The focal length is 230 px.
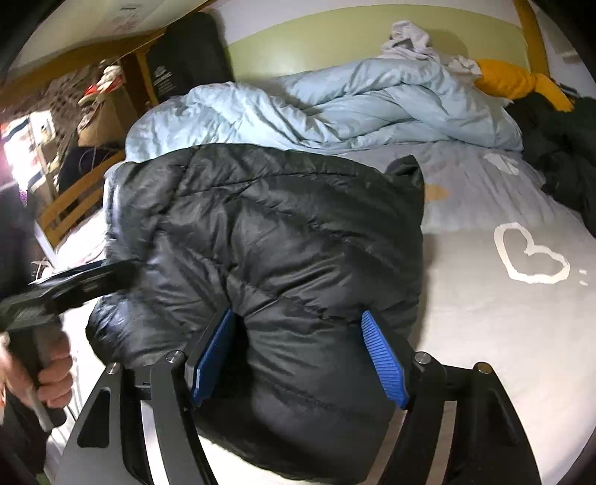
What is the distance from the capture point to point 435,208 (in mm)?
300

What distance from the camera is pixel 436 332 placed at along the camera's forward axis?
165 mm

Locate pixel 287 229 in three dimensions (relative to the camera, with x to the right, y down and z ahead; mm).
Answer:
(-6, -12, 131)

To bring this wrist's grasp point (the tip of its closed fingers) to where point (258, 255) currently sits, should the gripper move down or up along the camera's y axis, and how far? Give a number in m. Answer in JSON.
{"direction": "up", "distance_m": 0.034}

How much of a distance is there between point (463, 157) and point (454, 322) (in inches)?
17.97

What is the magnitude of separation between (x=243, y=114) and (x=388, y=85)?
0.447 m

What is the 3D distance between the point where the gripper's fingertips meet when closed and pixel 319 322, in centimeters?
2.1

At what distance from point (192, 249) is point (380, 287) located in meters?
0.125

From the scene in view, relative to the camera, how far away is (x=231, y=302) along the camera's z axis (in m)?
0.129

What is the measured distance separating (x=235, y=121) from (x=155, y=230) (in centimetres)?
64.5

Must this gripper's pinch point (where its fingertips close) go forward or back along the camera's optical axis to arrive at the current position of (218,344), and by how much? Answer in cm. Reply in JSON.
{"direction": "back", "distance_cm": 3.9}

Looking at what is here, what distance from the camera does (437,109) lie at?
432mm

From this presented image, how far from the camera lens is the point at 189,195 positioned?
15.6cm

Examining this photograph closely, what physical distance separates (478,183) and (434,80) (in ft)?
1.084

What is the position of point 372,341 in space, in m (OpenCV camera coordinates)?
(0.035, 0.042, 0.096)

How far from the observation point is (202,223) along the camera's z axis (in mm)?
147

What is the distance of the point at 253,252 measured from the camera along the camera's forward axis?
0.132m

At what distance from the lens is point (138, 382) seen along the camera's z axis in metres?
0.060

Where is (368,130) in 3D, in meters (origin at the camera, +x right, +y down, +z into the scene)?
(0.195, -0.329, 0.541)

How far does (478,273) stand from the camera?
0.635ft

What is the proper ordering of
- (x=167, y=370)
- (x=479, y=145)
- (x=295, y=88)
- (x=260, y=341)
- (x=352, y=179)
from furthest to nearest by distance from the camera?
(x=295, y=88), (x=479, y=145), (x=352, y=179), (x=260, y=341), (x=167, y=370)

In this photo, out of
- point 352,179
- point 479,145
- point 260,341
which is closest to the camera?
point 260,341

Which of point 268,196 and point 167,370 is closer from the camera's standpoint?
point 167,370

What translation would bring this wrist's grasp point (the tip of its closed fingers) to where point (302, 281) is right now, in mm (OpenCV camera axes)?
(1, -20, -8)

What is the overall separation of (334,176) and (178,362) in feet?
0.465

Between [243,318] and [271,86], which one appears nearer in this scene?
[243,318]

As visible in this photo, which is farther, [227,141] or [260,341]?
[227,141]
